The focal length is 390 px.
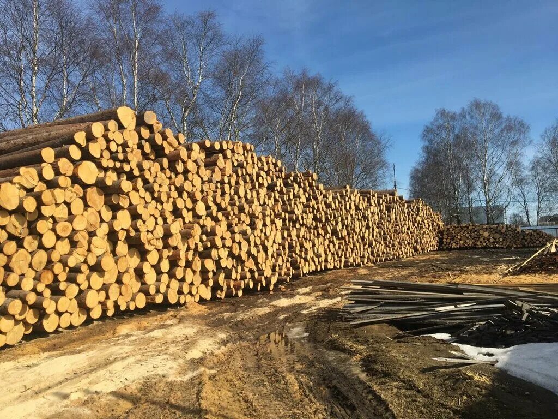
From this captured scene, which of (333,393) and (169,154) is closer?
(333,393)

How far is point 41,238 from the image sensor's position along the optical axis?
4.87 metres

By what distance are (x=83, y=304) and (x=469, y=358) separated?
468cm

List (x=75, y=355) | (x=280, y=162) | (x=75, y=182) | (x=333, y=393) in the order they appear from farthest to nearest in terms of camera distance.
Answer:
(x=280, y=162)
(x=75, y=182)
(x=75, y=355)
(x=333, y=393)

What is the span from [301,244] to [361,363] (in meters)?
6.44

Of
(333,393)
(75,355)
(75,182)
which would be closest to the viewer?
(333,393)

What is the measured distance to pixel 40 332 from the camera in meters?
5.09

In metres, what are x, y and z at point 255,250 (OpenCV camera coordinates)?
(-0.51, 0.87, 8.43)

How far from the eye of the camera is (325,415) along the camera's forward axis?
10.0 ft

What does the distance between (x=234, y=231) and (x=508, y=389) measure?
216 inches

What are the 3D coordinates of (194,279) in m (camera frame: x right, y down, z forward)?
(-1.50, 1.25, 6.97)

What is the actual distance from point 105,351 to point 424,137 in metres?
42.3

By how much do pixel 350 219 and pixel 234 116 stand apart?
1073 centimetres

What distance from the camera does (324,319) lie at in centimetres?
626

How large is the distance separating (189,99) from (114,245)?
14.7 m

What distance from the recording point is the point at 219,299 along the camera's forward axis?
768 centimetres

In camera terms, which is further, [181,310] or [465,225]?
[465,225]

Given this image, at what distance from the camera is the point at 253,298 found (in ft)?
26.4

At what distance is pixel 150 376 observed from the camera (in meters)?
3.76

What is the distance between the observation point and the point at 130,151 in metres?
6.26

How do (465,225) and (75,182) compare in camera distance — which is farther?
(465,225)

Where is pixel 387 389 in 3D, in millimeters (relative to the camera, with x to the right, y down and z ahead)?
(957, 1580, 3443)

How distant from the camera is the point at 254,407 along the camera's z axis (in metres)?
3.21
